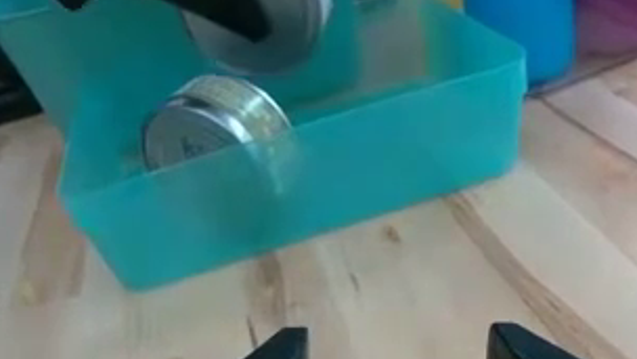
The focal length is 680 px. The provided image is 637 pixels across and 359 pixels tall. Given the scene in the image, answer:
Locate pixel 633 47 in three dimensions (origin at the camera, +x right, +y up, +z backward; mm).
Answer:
(224, 93, -484)

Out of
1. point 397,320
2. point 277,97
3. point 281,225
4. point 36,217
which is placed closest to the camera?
point 397,320

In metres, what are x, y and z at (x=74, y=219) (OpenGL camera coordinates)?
(-0.117, -0.020, -0.333)

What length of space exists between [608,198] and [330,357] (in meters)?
0.171

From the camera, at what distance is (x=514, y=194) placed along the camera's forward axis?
371mm

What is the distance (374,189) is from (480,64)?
0.107 m

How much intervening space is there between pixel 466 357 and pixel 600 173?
0.154 meters

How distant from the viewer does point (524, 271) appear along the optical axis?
1.026ft

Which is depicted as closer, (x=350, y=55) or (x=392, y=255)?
(x=392, y=255)

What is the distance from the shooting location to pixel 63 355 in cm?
33.9

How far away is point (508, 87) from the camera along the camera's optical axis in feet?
1.161

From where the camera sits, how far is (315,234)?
1.231ft

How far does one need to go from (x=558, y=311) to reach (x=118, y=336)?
0.213m

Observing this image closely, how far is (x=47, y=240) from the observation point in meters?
0.447

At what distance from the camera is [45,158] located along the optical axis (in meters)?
0.573

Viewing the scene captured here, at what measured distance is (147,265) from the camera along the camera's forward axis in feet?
1.173

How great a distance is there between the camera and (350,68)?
541 millimetres

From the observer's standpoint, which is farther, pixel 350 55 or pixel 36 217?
pixel 350 55

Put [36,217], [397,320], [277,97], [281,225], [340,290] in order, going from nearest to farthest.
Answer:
[397,320], [340,290], [281,225], [36,217], [277,97]

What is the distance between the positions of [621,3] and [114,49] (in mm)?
345

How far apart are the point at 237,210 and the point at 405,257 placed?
8.9 centimetres

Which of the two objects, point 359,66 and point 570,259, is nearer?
point 570,259

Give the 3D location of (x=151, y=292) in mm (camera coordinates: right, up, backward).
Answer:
(-90, -62, -368)
